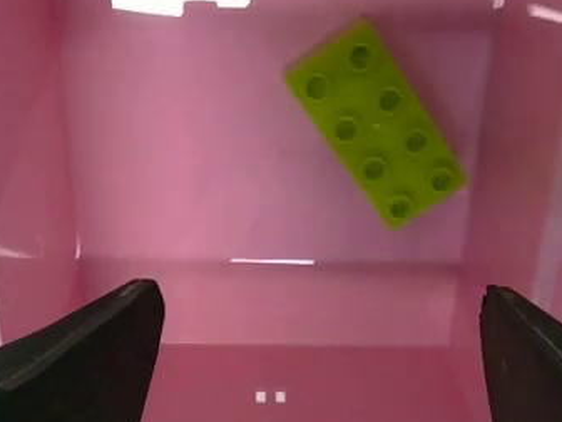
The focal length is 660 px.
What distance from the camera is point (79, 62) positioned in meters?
0.22

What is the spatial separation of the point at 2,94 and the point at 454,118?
14.1 centimetres

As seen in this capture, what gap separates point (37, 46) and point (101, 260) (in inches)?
3.19

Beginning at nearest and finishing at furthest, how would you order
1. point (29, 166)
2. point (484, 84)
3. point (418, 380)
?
point (29, 166)
point (484, 84)
point (418, 380)

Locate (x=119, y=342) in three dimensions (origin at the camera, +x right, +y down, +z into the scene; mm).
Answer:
(-30, 25, 125)

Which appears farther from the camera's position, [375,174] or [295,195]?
[295,195]

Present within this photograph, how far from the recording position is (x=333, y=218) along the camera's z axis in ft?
0.79

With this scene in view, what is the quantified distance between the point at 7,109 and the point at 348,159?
100mm

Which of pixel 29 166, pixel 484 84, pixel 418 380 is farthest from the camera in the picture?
pixel 418 380

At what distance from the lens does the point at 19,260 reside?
0.19 m

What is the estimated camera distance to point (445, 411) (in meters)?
0.22

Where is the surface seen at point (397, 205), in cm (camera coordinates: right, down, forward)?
(3.9, -0.2, 21.6)

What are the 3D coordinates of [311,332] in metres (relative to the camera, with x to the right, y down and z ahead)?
(0.012, 0.047, 0.256)

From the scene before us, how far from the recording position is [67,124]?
0.23 m

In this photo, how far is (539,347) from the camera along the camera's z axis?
3.90 inches

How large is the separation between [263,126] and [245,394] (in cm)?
9.4

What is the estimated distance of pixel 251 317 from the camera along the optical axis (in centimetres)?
25.4

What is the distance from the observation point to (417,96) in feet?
0.73

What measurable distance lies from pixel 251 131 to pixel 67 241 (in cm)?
7.4

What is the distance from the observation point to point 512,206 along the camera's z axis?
0.19 m

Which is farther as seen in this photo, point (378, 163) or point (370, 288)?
point (370, 288)

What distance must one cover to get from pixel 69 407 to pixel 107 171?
141 millimetres

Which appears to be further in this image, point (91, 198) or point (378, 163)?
point (91, 198)
